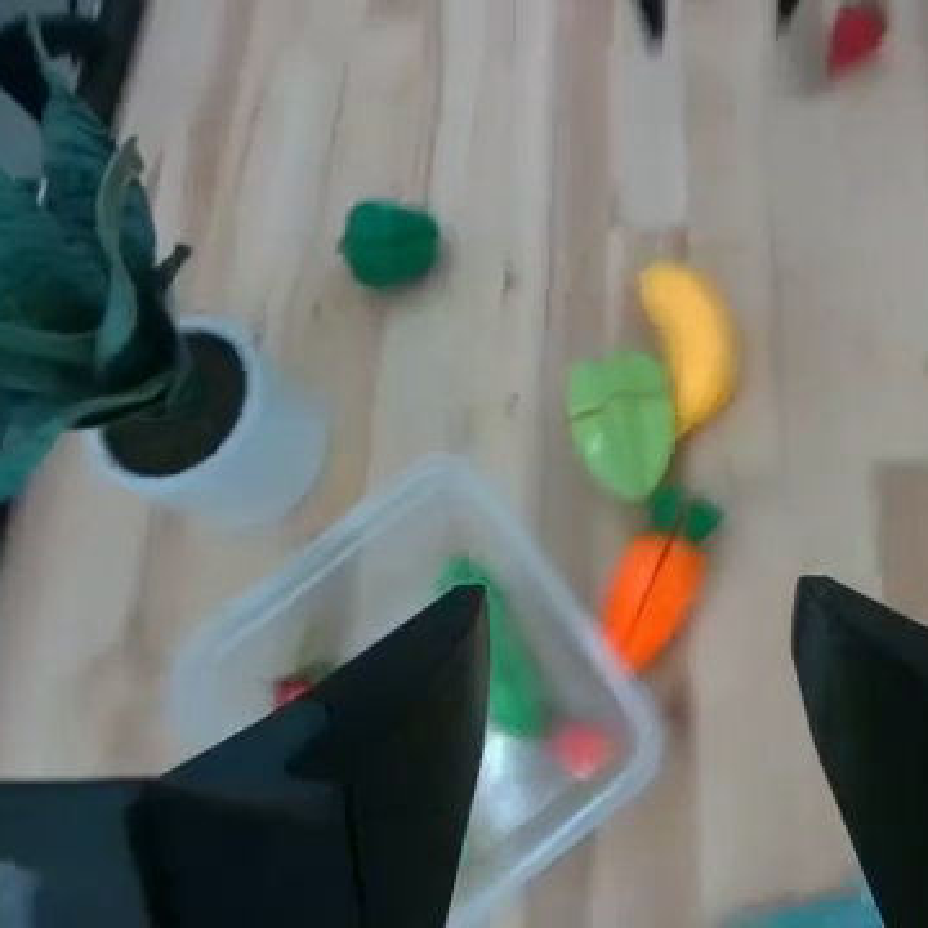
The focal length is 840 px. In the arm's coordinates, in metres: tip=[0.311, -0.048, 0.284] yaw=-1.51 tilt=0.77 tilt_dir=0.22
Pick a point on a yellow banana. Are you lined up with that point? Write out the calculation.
Yellow banana: at (686, 310)
Going straight down, the gripper lands at: (688, 772)
Gap right in the picture: about 0.014 m
Gap up in the picture: about 0.216 m
Picture right, in the arm's axes = (cos(yaw), sin(yaw)) = (cos(-1.51), sin(-1.51)) = (0.061, -0.998)
Picture up, in the arm's axes = (-sin(yaw), cos(yaw)) = (0.998, 0.061)
Move = gap right * picture right + gap up * picture up = 0.014 * (0.061, -0.998) + 0.216 * (0.998, 0.061) = (0.216, -0.001) m
Target = tip + move = (0.311, -0.048) + (0.216, -0.001) = (0.527, -0.049) m
Distance to move = sqrt(0.216^2 + (-0.001)^2) = 0.216 m
Lined up (within 0.02 m)? 0.216 >= 0.02, so no
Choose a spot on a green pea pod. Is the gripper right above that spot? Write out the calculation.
Green pea pod: at (514, 674)
Going straight down, the gripper lands at: (688, 772)
Gap right in the picture: about -0.074 m
Gap up in the picture: about 0.041 m
Picture right, in the arm's axes = (cos(yaw), sin(yaw)) = (cos(-1.51), sin(-1.51)) = (0.061, -0.998)
Picture up, in the arm's axes = (-sin(yaw), cos(yaw)) = (0.998, 0.061)
Move = gap right * picture right + gap up * picture up = -0.074 * (0.061, -0.998) + 0.041 * (0.998, 0.061) = (0.036, 0.076) m
Target = tip + move = (0.311, -0.048) + (0.036, 0.076) = (0.347, 0.028) m
Distance to move = sqrt(0.036^2 + 0.076^2) = 0.084 m
Lined up (within 0.02 m)? 0.084 >= 0.02, so no
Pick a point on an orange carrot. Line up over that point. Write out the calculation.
Orange carrot: at (650, 589)
Going straight down, the gripper lands at: (688, 772)
Gap right in the picture: about -0.010 m
Gap up in the picture: about 0.075 m
Picture right, in the arm's axes = (cos(yaw), sin(yaw)) = (cos(-1.51), sin(-1.51)) = (0.061, -0.998)
Picture up, in the arm's axes = (-sin(yaw), cos(yaw)) = (0.998, 0.061)
Move = gap right * picture right + gap up * picture up = -0.010 * (0.061, -0.998) + 0.075 * (0.998, 0.061) = (0.074, 0.015) m
Target = tip + move = (0.311, -0.048) + (0.074, 0.015) = (0.385, -0.033) m
Distance to move = sqrt(0.074^2 + 0.015^2) = 0.076 m
Lined up before moving (within 0.02 m)? 0.076 >= 0.02, so no
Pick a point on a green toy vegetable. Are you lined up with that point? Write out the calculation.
Green toy vegetable: at (622, 421)
Going straight down, the gripper lands at: (688, 772)
Gap right in the picture: about -0.021 m
Gap up in the picture: about 0.157 m
Picture right, in the arm's axes = (cos(yaw), sin(yaw)) = (cos(-1.51), sin(-1.51)) = (0.061, -0.998)
Picture up, in the arm's axes = (-sin(yaw), cos(yaw)) = (0.998, 0.061)
Move = gap right * picture right + gap up * picture up = -0.021 * (0.061, -0.998) + 0.157 * (0.998, 0.061) = (0.155, 0.031) m
Target = tip + move = (0.311, -0.048) + (0.155, 0.031) = (0.466, -0.017) m
Distance to move = sqrt(0.155^2 + 0.031^2) = 0.158 m
Lined up (within 0.02 m)? 0.158 >= 0.02, so no
